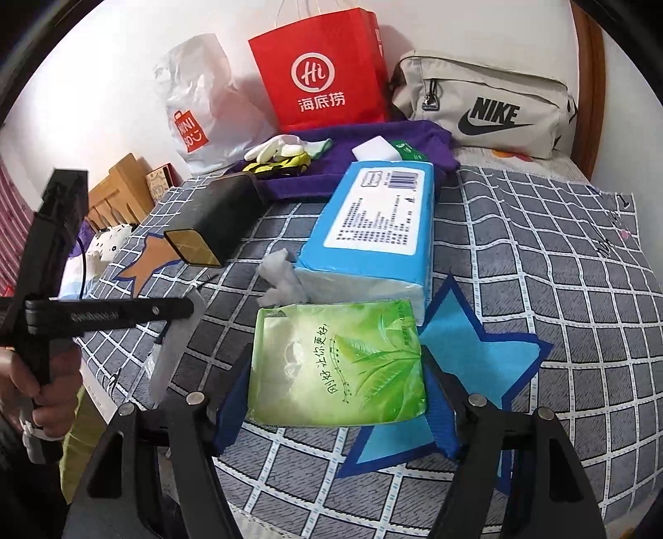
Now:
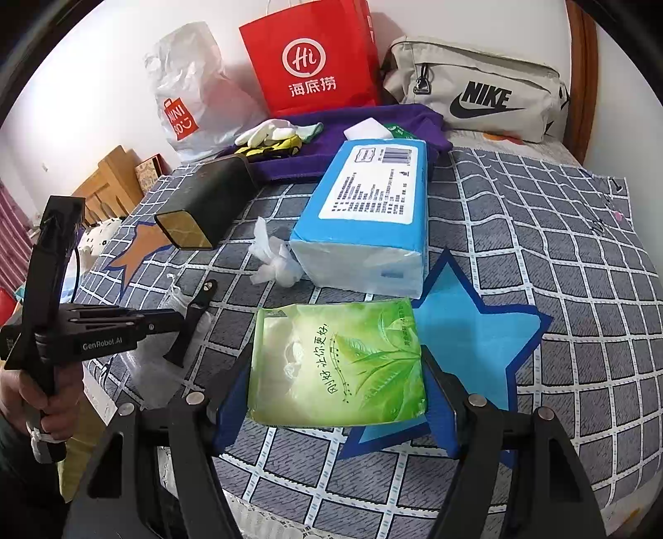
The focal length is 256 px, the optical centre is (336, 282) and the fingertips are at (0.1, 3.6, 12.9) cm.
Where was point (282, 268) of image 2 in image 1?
[289, 292]
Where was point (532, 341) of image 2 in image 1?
[530, 369]
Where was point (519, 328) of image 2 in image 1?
[518, 356]
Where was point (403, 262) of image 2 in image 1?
[405, 293]
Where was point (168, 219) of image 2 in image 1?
[177, 235]
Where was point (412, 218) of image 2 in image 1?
[415, 248]
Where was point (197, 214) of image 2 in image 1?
[206, 232]
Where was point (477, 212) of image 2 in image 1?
[483, 235]
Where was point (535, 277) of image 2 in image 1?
[537, 304]
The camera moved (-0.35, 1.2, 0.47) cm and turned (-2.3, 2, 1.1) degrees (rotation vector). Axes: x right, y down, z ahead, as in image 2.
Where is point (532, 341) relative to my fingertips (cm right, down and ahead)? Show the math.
In image 1: (530, 369)
Lens distortion: too large to triangulate
Depth ≈ 13.4 cm
Right of the camera ≈ 13.4 cm
Down from the camera ≈ 4.1 cm
Offset = (right, down, depth) - fingertips = (13.4, 4.1, 13.4) - (0.1, 3.6, 12.9) = (13.3, 0.5, 0.5) cm
Between the fingers? no
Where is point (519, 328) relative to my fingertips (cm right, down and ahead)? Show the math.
In image 1: (518, 356)
Lens distortion: too large to triangulate
Depth ≈ 14.2 cm
Right of the camera ≈ 12.7 cm
Down from the camera ≈ 3.2 cm
Offset = (right, down, depth) - fingertips = (12.7, 3.2, 14.2) - (0.1, 3.6, 12.9) = (12.6, -0.4, 1.3) cm
Between the fingers? no
